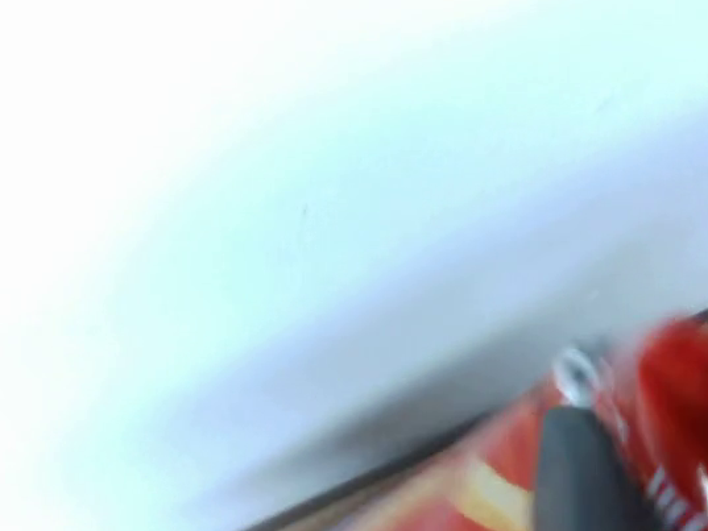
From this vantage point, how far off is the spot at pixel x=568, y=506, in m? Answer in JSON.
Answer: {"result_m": 0.083}
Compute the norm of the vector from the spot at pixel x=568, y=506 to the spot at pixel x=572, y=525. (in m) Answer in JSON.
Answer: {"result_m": 0.004}
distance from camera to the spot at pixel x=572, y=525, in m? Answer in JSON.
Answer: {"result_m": 0.080}
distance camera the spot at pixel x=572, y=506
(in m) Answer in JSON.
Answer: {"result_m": 0.083}
